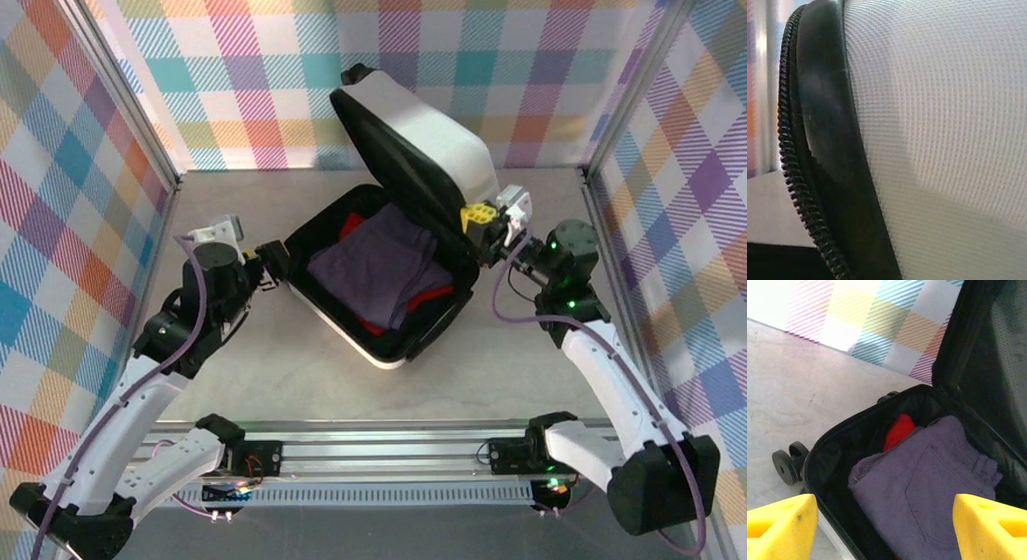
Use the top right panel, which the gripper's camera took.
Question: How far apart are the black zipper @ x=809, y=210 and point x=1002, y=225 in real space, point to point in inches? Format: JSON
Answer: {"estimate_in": 1.7}

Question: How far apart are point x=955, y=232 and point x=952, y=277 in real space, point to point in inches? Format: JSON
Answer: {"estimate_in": 0.4}

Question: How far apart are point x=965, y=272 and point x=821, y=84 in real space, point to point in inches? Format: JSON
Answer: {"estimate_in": 2.1}

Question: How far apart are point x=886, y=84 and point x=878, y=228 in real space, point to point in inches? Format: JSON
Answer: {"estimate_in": 1.3}

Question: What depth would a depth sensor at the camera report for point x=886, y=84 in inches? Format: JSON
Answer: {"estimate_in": 3.6}

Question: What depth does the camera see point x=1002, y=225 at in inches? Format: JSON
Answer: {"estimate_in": 3.5}

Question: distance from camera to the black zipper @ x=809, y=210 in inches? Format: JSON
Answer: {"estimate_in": 3.6}

